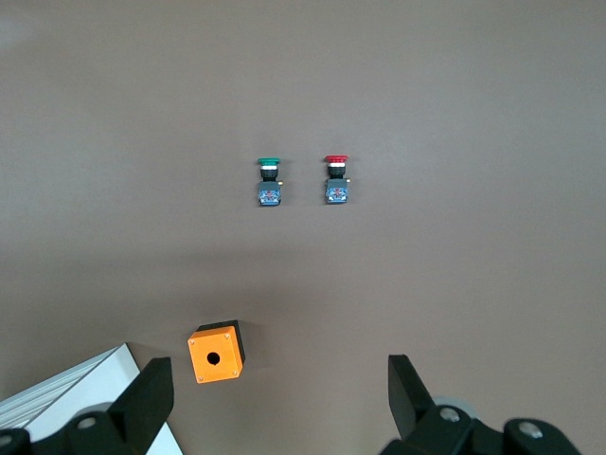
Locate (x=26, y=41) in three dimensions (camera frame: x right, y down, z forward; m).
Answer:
(-0.470, -0.316, 0.612)

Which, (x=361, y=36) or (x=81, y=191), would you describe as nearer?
(x=361, y=36)

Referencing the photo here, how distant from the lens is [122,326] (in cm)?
66.3

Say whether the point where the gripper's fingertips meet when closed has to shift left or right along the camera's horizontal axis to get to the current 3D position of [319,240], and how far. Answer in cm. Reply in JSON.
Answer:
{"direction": "right", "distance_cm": 3.6}

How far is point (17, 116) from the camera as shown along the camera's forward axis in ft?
2.053

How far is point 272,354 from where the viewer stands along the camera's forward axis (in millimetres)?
663

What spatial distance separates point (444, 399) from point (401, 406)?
628mm

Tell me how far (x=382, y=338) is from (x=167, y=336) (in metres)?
0.389

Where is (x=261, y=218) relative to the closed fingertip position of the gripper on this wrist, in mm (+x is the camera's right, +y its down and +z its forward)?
(-64, -78, 472)

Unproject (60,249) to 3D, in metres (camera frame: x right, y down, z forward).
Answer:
(-0.439, 0.037, 0.650)

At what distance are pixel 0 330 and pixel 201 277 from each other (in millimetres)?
389

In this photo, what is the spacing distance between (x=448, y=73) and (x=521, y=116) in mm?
141

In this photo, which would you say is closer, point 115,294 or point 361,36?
point 361,36

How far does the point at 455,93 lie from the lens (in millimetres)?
603

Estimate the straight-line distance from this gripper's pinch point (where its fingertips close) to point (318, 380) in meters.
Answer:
0.549

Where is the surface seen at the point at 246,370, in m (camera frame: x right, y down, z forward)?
(-0.107, 0.258, 0.668)

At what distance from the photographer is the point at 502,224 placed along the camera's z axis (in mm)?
626

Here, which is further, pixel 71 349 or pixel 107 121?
pixel 71 349

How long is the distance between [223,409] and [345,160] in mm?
506

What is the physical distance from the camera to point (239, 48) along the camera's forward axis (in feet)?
1.983

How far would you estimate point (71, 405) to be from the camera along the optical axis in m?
0.491

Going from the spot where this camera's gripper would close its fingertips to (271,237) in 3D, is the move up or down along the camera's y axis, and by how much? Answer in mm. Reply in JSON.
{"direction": "up", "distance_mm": 45}

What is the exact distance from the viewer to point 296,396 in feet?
2.204

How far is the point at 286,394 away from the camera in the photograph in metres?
0.672

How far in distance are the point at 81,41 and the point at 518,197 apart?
78.4 centimetres
